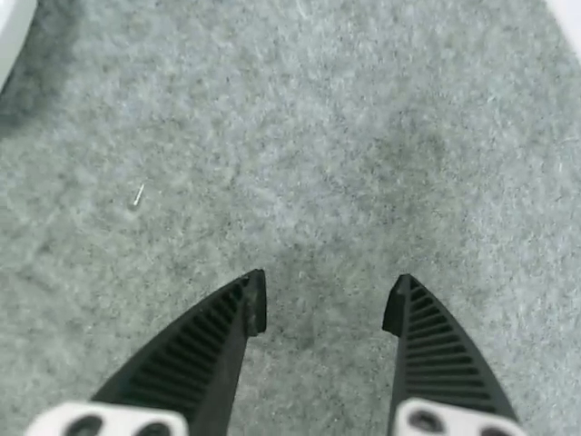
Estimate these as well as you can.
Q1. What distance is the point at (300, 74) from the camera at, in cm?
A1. 15.6 cm.

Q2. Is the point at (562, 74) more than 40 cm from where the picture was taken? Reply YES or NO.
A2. NO.

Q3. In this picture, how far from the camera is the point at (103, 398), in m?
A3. 0.075 m.

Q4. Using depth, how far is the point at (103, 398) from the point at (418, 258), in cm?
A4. 13.8 cm.

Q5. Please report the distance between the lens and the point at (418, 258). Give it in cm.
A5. 18.0 cm.

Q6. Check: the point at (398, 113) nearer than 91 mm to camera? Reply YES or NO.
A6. NO.

